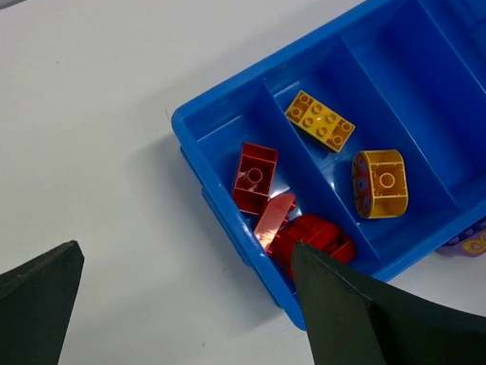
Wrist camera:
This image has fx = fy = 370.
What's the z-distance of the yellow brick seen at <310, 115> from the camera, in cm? 35.4
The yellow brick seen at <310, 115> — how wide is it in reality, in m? 0.031
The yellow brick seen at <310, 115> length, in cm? 6.3
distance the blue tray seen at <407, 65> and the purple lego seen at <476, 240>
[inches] 7.2
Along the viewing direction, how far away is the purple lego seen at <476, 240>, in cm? 33.7
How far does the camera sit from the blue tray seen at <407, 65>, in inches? 14.7
